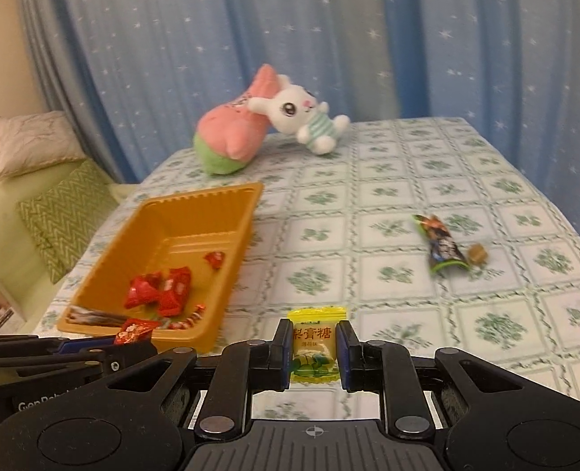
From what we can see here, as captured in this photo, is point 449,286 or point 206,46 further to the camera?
point 206,46

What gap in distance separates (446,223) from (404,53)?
0.564 metres

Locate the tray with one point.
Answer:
(234, 225)

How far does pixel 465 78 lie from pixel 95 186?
141.3cm

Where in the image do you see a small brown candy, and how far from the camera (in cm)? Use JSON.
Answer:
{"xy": [478, 254], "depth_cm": 33.9}

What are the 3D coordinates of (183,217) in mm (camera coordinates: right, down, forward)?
(-170, -29, 513)

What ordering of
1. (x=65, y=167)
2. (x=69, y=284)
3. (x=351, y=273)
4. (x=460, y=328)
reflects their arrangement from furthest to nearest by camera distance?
1. (x=65, y=167)
2. (x=69, y=284)
3. (x=351, y=273)
4. (x=460, y=328)

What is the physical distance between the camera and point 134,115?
124.5cm

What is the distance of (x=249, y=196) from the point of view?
48.2 centimetres

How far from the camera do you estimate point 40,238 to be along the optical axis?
1.095m

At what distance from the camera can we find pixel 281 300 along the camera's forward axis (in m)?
0.372

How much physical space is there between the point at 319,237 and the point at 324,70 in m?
0.623

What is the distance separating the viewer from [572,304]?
25.7 cm

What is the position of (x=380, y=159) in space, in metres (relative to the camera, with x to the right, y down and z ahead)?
(0.169, -0.145, 0.603)

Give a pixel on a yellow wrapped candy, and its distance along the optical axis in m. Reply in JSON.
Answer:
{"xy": [316, 350], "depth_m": 0.128}

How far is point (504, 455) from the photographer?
39 mm

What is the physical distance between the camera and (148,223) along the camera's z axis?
1.667 feet

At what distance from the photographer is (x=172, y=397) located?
0.220ft

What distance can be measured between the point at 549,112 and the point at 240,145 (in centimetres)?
79.0

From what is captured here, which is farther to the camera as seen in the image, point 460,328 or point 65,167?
point 65,167
